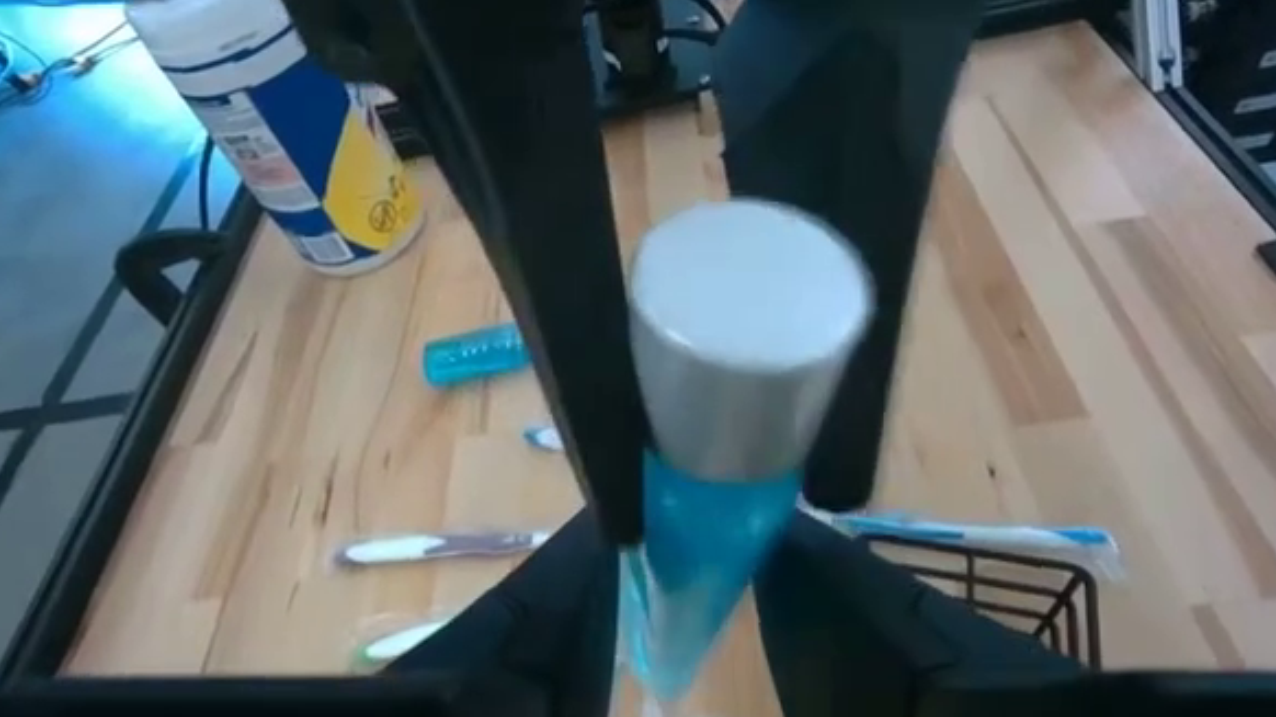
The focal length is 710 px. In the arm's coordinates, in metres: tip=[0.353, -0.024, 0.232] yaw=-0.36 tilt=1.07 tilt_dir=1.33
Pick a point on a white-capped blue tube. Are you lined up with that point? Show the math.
White-capped blue tube: at (731, 408)
Spot straight below the gripper: (690, 516)
Gap right in the picture ≈ 0.010 m
Gap up in the picture ≈ -0.016 m (measured parallel to the ground, though from here the point appears above the landing spot)
Picture right, in the arm's axes = (cos(yaw), sin(yaw)) = (cos(-0.36), sin(-0.36)) = (0.936, -0.352)
Picture up, in the arm's axes = (-sin(yaw), cos(yaw)) = (0.352, 0.936)
Move = gap right × picture right + gap up × picture up = 0.010 × (0.936, -0.352) + (-0.016) × (0.352, 0.936) = (0.004, -0.018) m
Goal = tip + move = (0.353, -0.024) + (0.004, -0.018) = (0.357, -0.042) m
Length of the move = √(0.004² + (-0.018)²) = 0.018 m
Lined up (within 0.02 m)? 0.018 < 0.02, so yes
